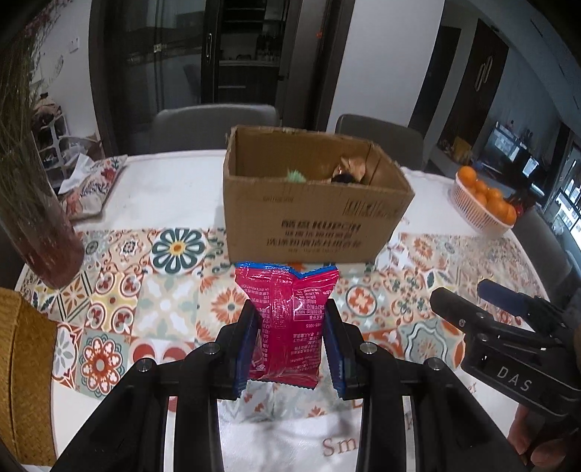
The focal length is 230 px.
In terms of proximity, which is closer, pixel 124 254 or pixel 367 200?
pixel 367 200

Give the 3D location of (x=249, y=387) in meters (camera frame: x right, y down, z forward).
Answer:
(-0.047, 0.171, 0.215)

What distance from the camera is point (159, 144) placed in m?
0.529

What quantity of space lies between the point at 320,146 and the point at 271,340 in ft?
1.072

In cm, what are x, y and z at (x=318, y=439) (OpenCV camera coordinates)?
(3.2, 22.6, 17.9)

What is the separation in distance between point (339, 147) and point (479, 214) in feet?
1.554

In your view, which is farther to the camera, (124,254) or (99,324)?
(124,254)

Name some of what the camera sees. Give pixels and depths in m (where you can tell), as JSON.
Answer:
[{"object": "floral tissue pouch", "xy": [92, 185]}, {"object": "pink snack packet", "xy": [288, 322], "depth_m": 0.096}, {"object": "open cardboard box", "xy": [310, 214], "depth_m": 0.267}, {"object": "woven mat", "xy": [20, 371]}]

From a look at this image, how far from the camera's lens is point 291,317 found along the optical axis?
96 mm

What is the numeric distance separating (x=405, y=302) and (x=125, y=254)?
463mm

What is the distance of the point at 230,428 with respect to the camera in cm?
17.7

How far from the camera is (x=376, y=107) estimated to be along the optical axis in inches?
49.28

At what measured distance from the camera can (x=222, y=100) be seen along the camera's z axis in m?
2.717

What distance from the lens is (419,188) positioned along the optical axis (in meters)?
0.591

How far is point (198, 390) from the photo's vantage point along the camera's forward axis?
0.051 meters

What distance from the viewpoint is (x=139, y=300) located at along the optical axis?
0.857 ft

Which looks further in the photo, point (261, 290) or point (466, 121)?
point (466, 121)

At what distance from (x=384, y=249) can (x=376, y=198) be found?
0.564 ft
